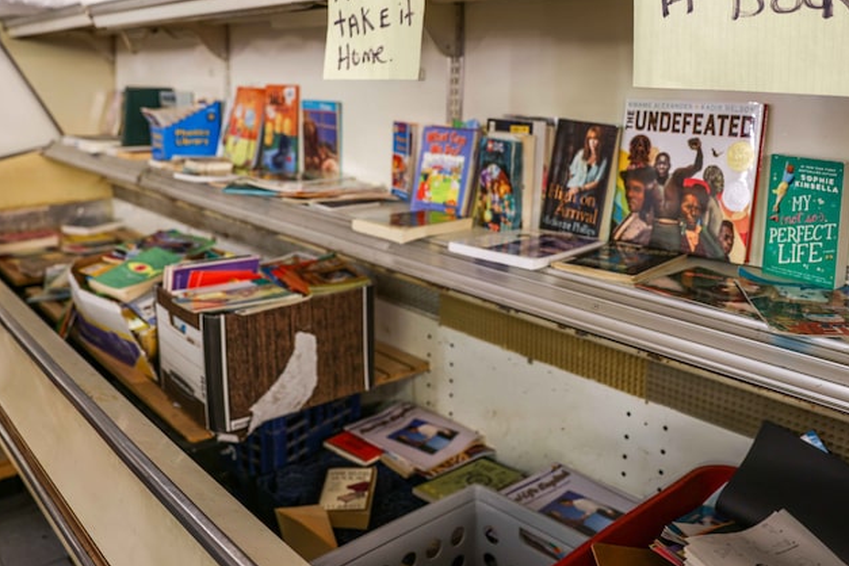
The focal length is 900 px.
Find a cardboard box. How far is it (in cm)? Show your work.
Pixel: (263, 352)
Edges: (163, 368), (371, 336)
Size in pixels = √((371 − 163)² + (368 − 336)²) = 210 px
Actual size ≈ 47.5 cm
Depth = focal length × actual size / size in pixels = 900 × 47.5 / 210 = 203.6 cm
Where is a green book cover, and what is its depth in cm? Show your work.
Pixel: (809, 220)
Edges: (806, 283), (811, 159)
Size in pixels = √((811 − 806)² + (283 − 159)²) = 124 px
Actual size ≈ 22.1 cm
Depth = focal length × actual size / size in pixels = 900 × 22.1 / 124 = 160.4 cm
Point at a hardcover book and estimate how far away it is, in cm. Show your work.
Pixel: (689, 176)
Edges: (679, 249), (700, 102)
Size in pixels = √((700 − 679)² + (249 − 102)²) = 148 px
Actual size ≈ 28.8 cm
Depth = focal length × actual size / size in pixels = 900 × 28.8 / 148 = 175.1 cm
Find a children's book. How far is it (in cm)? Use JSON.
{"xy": [830, 312], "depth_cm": 138.5}
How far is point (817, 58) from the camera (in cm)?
111.1
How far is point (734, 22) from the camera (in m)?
1.164
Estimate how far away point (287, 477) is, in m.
2.162
